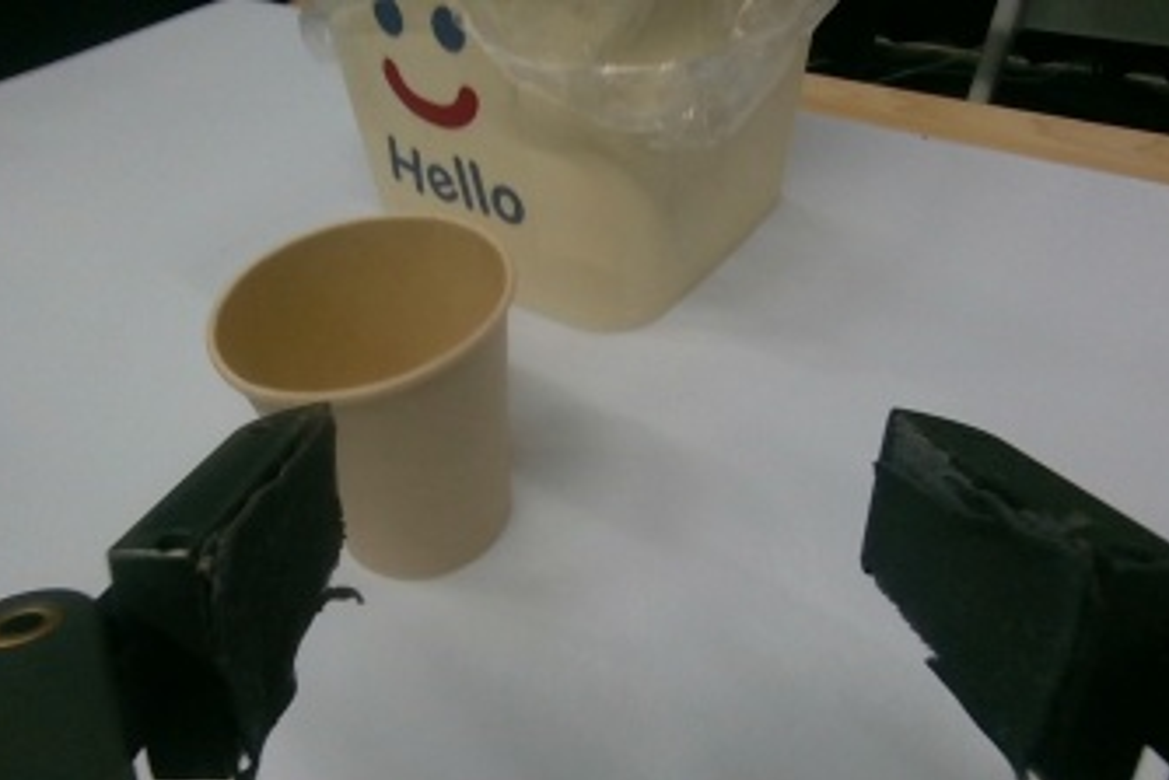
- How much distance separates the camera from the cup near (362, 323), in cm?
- 22.0 centimeters
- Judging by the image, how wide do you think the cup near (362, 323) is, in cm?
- 5.9 centimeters
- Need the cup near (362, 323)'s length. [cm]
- 9.4 centimeters
